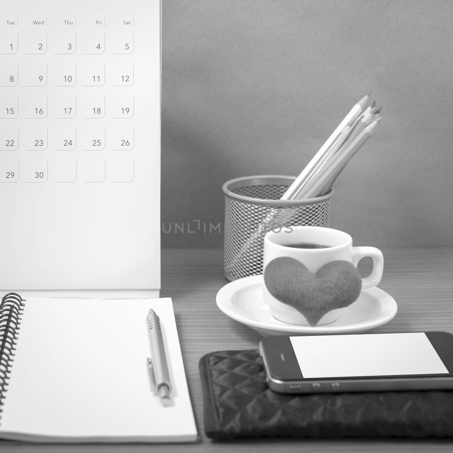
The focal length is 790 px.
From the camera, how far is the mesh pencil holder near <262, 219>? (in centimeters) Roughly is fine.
About 66 cm.

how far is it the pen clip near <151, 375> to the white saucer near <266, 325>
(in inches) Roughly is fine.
Somewhere around 4 in.

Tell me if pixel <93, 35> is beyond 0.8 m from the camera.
no

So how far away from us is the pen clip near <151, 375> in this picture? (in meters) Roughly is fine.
0.52 m from the camera.

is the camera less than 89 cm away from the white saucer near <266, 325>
yes

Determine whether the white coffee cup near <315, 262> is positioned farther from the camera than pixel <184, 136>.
no

